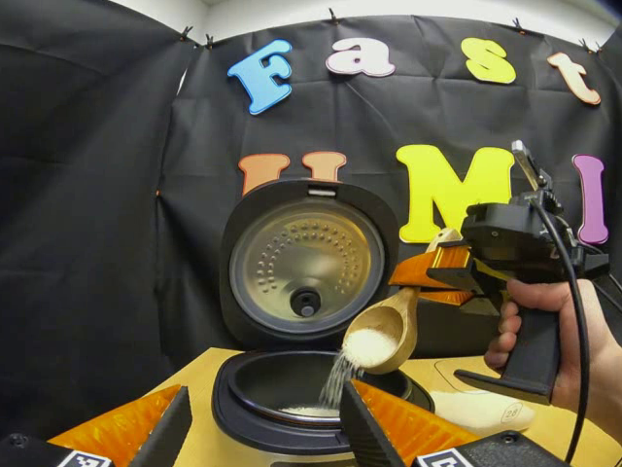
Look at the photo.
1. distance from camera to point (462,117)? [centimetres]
72.6 centimetres
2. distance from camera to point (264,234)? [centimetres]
33.4 centimetres
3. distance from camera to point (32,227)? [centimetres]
53.7 centimetres
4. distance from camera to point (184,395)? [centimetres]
11.9 centimetres
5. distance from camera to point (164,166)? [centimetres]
87.5 centimetres
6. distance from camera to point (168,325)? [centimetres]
80.9 centimetres
